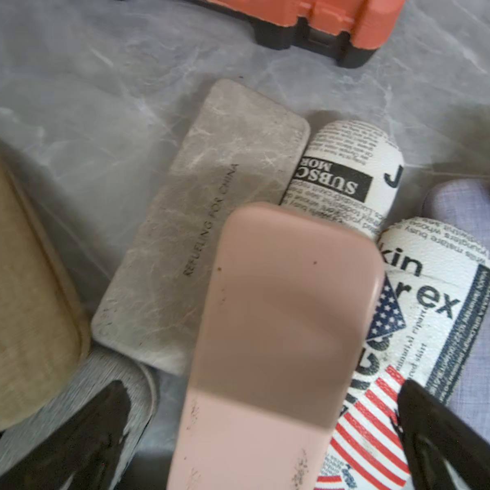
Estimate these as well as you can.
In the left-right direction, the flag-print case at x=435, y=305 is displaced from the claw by 87mm right.
